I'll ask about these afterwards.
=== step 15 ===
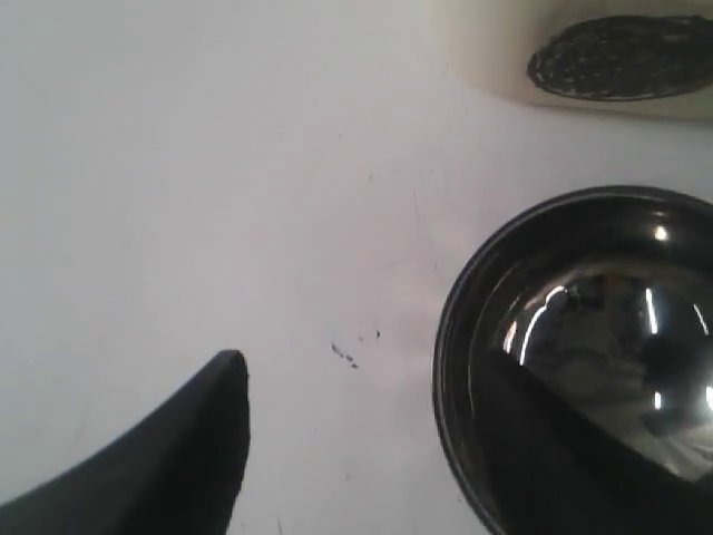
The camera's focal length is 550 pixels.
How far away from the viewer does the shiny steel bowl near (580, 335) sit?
197mm
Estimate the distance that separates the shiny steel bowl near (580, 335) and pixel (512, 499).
111mm
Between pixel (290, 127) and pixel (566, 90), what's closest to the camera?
pixel (566, 90)
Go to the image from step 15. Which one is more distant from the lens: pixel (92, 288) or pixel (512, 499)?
pixel (92, 288)
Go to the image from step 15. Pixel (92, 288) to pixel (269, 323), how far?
79mm
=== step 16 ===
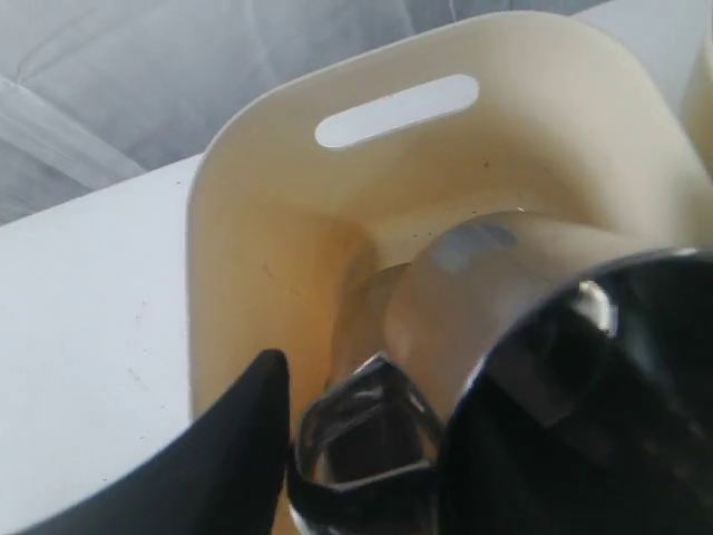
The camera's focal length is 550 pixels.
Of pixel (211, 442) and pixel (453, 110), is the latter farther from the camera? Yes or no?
yes
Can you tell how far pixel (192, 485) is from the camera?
69mm
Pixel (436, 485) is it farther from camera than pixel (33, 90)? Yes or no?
no
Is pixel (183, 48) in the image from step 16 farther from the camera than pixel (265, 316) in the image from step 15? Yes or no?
yes
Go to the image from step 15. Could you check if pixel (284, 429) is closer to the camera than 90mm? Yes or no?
no
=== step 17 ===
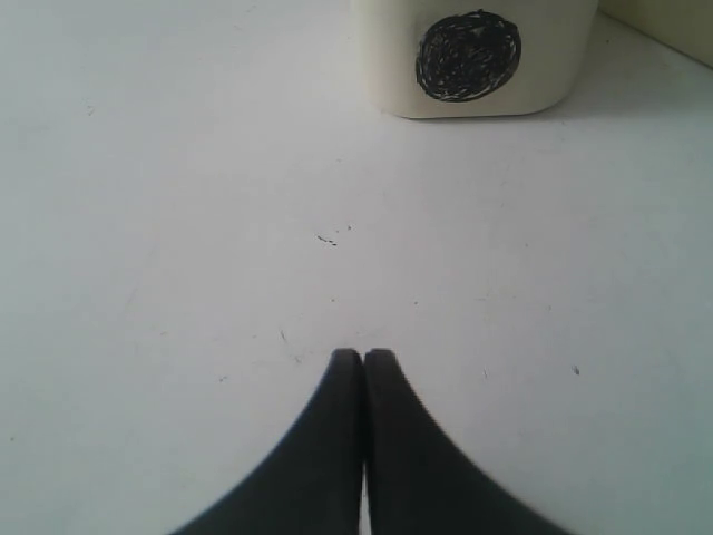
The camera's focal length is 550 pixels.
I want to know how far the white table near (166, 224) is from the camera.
341mm
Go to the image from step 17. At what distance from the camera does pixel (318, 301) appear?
295mm
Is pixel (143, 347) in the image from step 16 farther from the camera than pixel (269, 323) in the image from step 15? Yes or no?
yes
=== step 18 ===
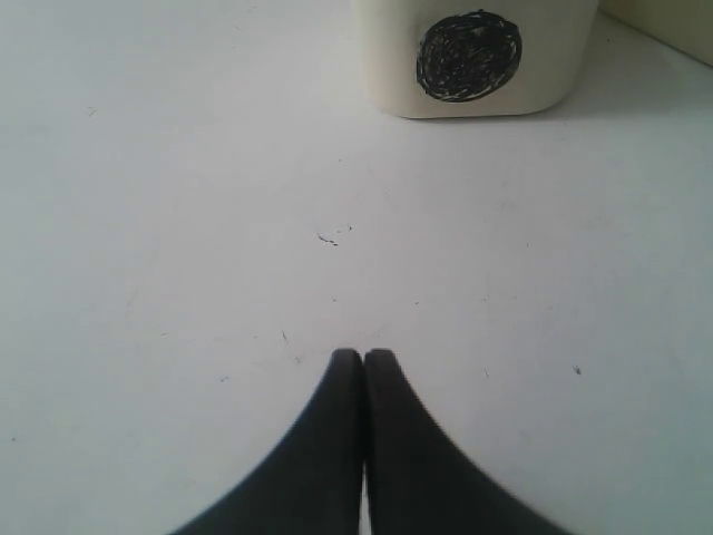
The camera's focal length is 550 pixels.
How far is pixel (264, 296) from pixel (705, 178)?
266mm
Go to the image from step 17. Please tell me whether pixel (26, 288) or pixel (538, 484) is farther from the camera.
pixel (26, 288)
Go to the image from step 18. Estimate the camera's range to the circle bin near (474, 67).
317mm
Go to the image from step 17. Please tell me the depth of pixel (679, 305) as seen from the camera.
276mm
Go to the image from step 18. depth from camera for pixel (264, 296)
300mm
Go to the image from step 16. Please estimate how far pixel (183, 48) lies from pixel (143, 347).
224mm
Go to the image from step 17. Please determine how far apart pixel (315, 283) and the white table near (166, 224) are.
108mm
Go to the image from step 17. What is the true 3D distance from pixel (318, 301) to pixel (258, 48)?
257mm
